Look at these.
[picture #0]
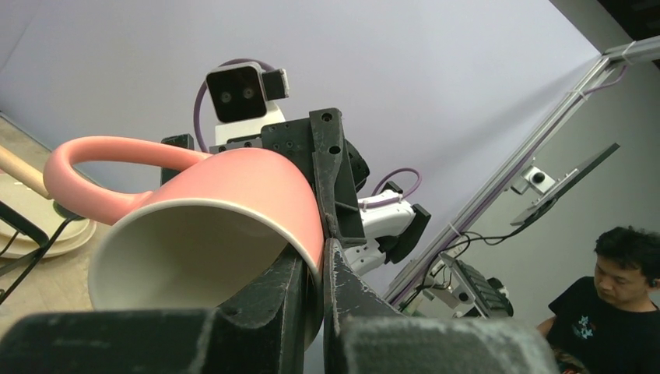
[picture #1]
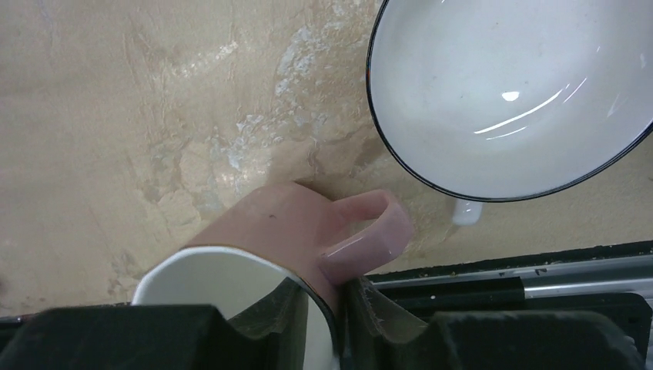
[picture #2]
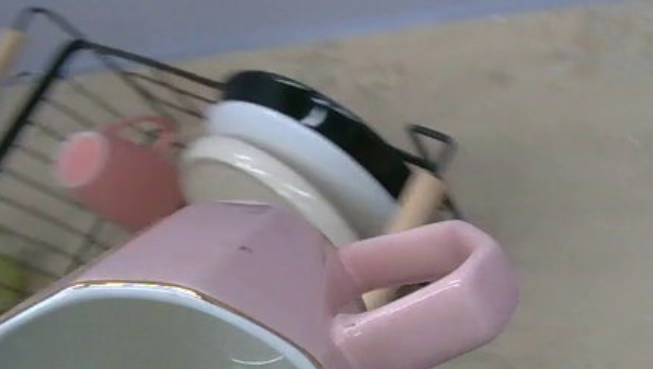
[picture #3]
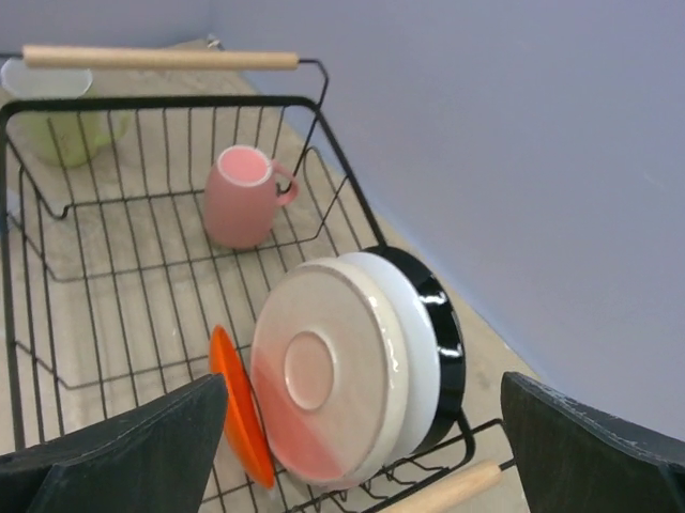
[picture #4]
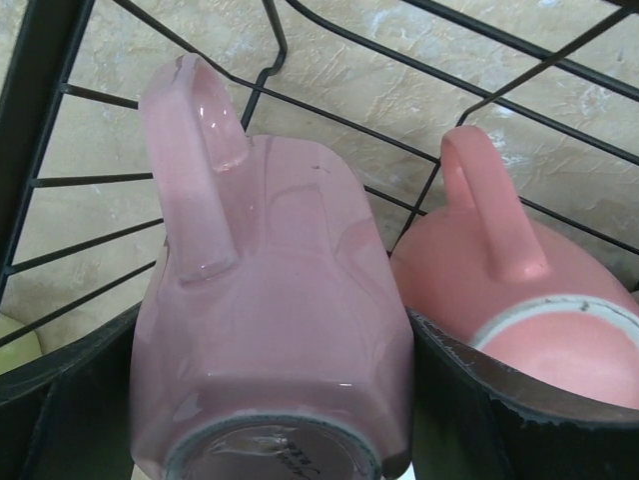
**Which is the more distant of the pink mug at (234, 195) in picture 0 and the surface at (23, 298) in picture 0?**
surface at (23, 298) in picture 0

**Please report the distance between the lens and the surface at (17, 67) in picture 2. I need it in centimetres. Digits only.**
93.0

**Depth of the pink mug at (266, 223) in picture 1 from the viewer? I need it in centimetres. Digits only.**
13.2

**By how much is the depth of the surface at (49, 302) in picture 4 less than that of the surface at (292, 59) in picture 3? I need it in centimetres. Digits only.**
23.8

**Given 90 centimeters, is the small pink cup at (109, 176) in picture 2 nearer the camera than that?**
yep

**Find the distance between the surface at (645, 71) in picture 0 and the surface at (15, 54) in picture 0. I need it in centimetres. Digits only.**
302.1

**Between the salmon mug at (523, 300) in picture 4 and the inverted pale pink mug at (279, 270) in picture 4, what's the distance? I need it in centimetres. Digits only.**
7.0

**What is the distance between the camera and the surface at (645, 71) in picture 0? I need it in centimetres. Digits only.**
209.3

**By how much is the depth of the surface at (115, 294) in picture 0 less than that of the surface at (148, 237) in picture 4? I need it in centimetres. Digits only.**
13.8

